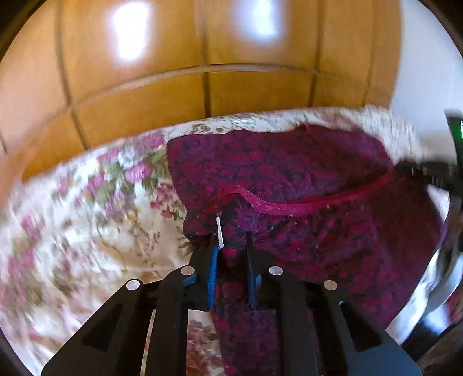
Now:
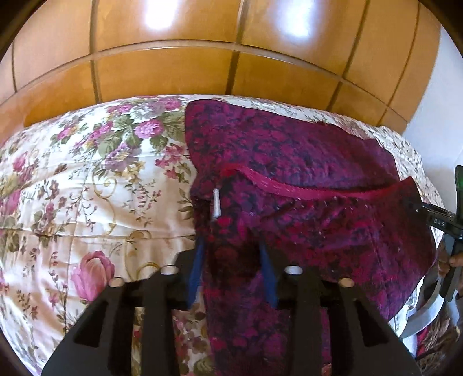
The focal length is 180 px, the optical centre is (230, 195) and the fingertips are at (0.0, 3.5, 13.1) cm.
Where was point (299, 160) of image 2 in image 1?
[280, 176]
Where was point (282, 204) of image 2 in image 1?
[276, 223]
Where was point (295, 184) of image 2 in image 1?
[283, 202]
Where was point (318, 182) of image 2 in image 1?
[303, 194]
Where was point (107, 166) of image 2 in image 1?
[108, 216]
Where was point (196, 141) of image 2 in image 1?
[180, 181]
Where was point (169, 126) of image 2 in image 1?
[156, 166]
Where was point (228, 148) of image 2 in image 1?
[209, 183]
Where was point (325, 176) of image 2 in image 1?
[309, 186]
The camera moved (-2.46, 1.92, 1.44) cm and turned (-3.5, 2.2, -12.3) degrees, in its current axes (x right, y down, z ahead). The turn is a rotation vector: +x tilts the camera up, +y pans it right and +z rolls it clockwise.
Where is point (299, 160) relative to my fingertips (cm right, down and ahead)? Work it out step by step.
In image 1: (280, 176)
Lens distortion: too large to triangulate
Depth ~ 19.2 cm
Right of the camera ~ 8.0 cm
Down from the camera ~ -4.1 cm
Offset = (right, down, depth) - fingertips = (8.0, -4.1, 19.2) - (0.0, 3.5, 13.1) = (8.0, -7.6, 6.1) cm
Between the fingers? no
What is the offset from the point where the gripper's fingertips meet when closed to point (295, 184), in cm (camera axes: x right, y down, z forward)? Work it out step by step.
In image 1: (283, 202)
Lens distortion: too large to triangulate
Depth ~ 17.7 cm
Right of the camera ~ 6.8 cm
Down from the camera ~ -1.1 cm
Offset = (right, down, depth) - fingertips = (6.8, -1.1, 17.7) - (0.0, 3.5, 13.1) = (6.8, -4.6, 4.6) cm
Between the fingers? no
